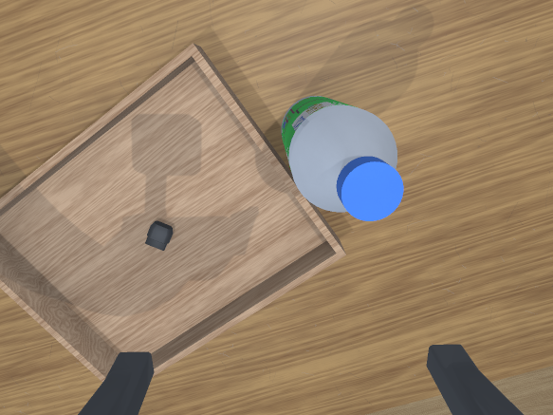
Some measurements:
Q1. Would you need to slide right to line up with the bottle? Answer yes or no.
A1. Yes.

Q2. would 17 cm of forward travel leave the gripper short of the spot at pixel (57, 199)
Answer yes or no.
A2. Yes.

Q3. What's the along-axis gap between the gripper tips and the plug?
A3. 29.6 cm.

